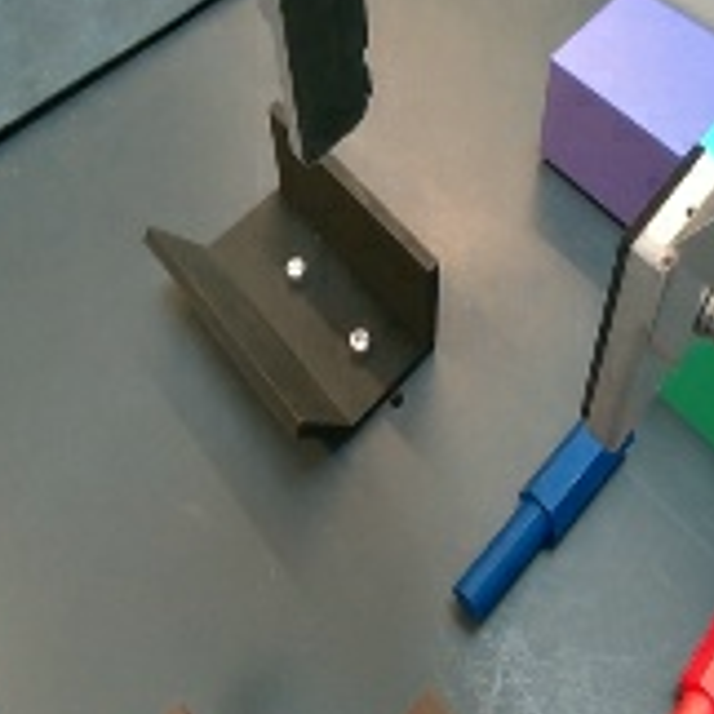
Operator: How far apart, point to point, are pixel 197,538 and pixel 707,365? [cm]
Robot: approximately 23.5 cm
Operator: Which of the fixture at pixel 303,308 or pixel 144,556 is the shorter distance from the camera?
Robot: pixel 144,556
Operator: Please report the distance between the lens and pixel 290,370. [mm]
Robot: approximately 332 mm
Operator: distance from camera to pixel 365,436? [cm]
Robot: approximately 33.2 cm
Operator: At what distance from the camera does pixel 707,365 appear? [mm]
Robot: approximately 295 mm
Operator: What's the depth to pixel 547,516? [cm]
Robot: approximately 28.7 cm
